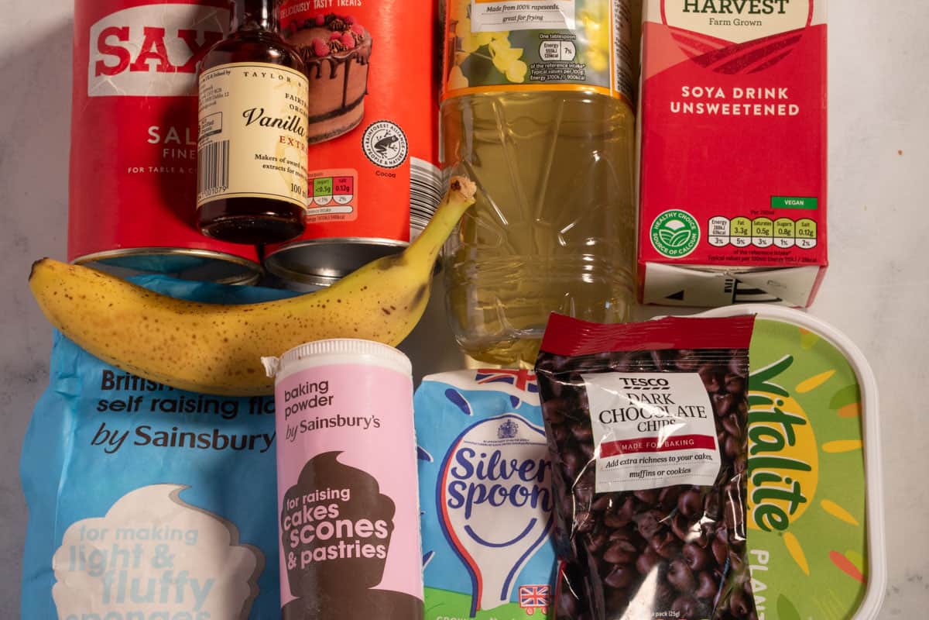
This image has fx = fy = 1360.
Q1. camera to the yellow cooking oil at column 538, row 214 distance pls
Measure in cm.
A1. 59.9 cm

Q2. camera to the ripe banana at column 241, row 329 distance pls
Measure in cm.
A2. 54.4 cm

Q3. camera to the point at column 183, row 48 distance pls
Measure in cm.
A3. 55.9 cm

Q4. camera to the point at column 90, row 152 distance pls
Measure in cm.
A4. 55.7 cm

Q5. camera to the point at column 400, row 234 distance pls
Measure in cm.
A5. 56.5 cm

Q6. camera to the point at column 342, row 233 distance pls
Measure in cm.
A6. 55.9 cm

